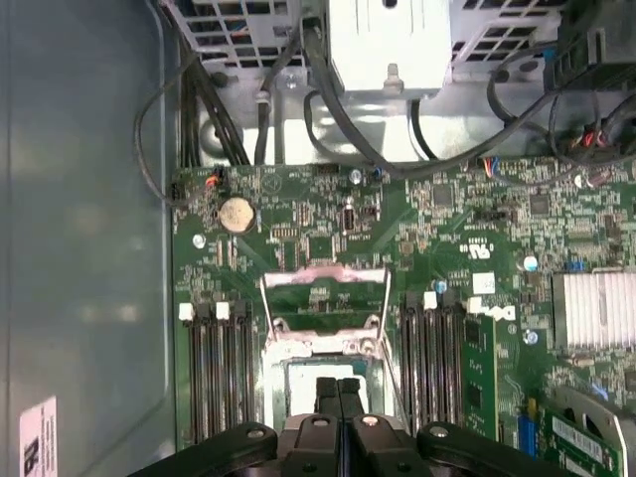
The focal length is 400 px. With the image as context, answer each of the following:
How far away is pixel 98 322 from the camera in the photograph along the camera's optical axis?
0.520ft

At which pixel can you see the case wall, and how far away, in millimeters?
(80,247), 146 millimeters

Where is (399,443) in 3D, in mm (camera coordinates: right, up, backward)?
(22, -51, -100)

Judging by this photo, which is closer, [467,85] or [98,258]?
[98,258]

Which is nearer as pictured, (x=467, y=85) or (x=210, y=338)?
(x=210, y=338)

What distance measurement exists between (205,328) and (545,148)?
238mm

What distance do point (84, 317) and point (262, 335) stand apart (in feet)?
0.343

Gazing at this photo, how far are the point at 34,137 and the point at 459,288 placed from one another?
21.4 cm

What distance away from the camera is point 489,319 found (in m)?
0.201

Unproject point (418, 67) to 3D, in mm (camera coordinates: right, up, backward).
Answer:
(41, 70, -155)

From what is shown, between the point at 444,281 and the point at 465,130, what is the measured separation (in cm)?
9.8

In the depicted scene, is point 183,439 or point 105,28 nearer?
point 105,28

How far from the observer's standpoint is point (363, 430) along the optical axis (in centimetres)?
10.9

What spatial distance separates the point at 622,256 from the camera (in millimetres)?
233

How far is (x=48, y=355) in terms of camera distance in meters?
0.127

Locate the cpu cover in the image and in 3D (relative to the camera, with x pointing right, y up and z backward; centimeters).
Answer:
[323,272], at (0.5, -1.8, -23.3)

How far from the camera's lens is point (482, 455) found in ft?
0.318

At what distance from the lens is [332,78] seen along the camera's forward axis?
0.537 feet

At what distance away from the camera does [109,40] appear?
0.173 metres
